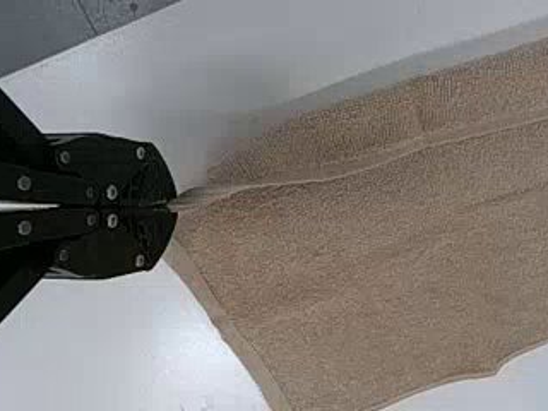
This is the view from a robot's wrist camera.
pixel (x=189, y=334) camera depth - 29.3 centimetres.
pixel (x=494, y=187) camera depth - 25.8 centimetres.
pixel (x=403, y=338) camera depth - 31.2 centimetres.
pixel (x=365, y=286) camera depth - 28.7 centimetres.
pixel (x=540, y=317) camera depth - 31.5 centimetres.
